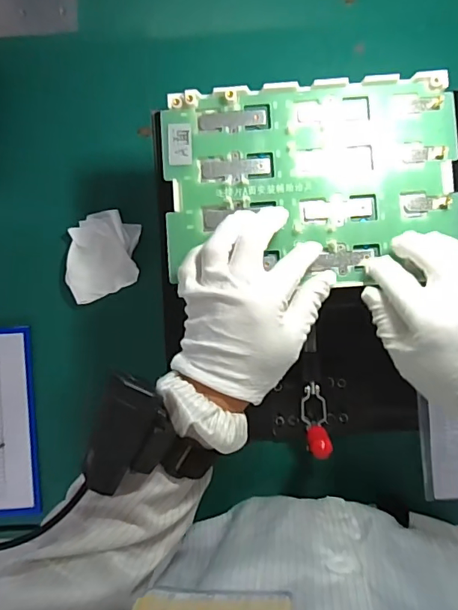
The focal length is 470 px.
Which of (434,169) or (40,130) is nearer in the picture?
(434,169)

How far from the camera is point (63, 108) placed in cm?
55.0

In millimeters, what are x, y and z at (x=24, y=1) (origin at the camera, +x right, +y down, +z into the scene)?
(-253, -383, 579)

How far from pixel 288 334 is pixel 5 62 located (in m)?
0.47

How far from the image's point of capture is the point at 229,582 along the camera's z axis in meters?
0.33

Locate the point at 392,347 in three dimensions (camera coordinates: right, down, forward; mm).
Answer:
(125, 31, 349)

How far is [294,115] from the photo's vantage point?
0.39m

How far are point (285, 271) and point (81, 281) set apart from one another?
299 mm

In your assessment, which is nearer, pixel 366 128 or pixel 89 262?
pixel 366 128

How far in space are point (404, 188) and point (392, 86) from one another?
87mm

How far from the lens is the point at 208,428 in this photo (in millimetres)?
319

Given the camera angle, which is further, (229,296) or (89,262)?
(89,262)

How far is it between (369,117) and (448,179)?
0.277 ft

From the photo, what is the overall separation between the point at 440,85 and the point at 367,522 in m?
0.37

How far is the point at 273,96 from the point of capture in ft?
1.28

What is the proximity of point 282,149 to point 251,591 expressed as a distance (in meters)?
0.33

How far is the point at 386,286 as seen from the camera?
34.1 cm

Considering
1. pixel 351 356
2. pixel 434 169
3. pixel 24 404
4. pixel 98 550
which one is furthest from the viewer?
pixel 24 404

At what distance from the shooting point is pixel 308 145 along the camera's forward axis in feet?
1.28

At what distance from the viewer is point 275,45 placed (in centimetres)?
56.6

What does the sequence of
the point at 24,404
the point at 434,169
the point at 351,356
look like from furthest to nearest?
1. the point at 24,404
2. the point at 351,356
3. the point at 434,169

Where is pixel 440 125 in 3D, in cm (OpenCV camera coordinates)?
(18.1, -15.4, 37.7)

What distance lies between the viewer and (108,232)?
0.56 metres
